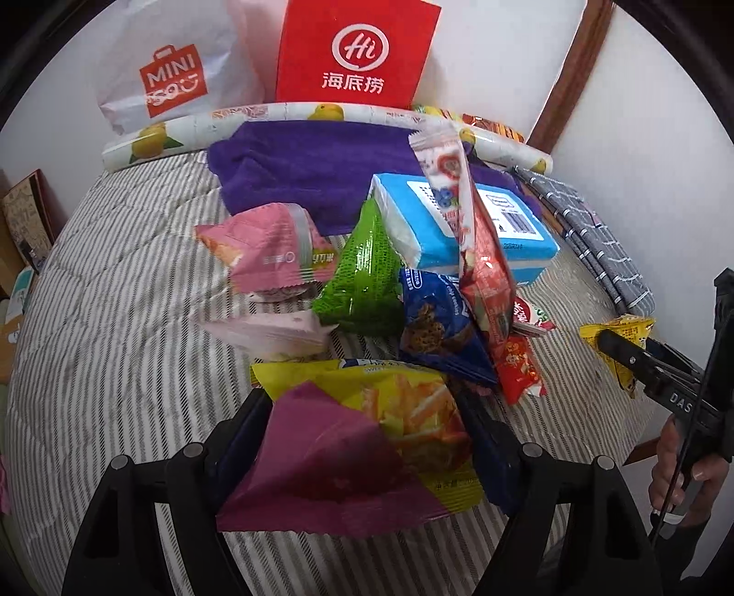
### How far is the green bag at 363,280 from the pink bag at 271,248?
about 2.1 inches

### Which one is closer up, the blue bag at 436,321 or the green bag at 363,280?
the blue bag

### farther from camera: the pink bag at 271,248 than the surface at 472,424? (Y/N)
Y

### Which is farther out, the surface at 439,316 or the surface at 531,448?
the surface at 439,316

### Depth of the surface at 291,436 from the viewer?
about 3.2 inches

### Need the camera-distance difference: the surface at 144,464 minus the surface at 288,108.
about -9.0 inches

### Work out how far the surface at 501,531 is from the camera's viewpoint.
about 4.7 inches

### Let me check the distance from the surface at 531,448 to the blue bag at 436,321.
about 3.0 inches

